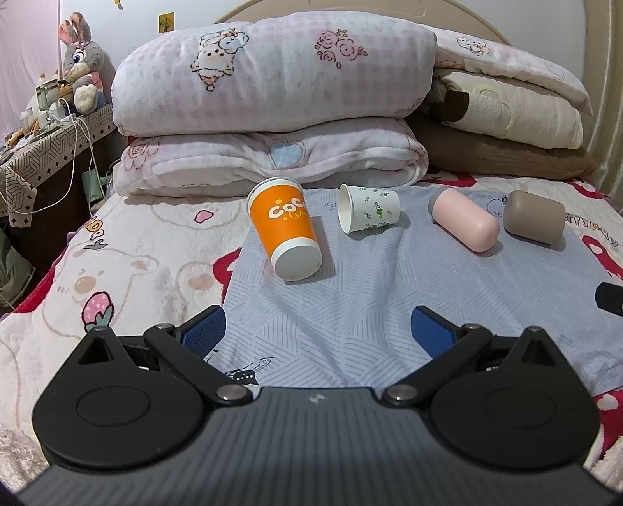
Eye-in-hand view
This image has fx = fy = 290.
distance camera the spot at x=559, y=282
A rough figure will do. Spell it out.
thirty-one centimetres

Next: the spot at x=308, y=338 or the spot at x=386, y=144, which is closer to the camera?
the spot at x=308, y=338

How far is the spot at x=161, y=335 from me, looking through this camera? A rough figure will do. Spell it out.
eight centimetres

What distance separates the spot at x=372, y=176 from the camera? A rough figure will do. Spell it out.
fifty-three centimetres

camera to the spot at x=542, y=139 distance pls
A rough figure will do. Spell it out.
fifty-five centimetres

Please report the distance between the lens and the spot at x=530, y=101. A rough figure will do. Spell it out.
fifty centimetres

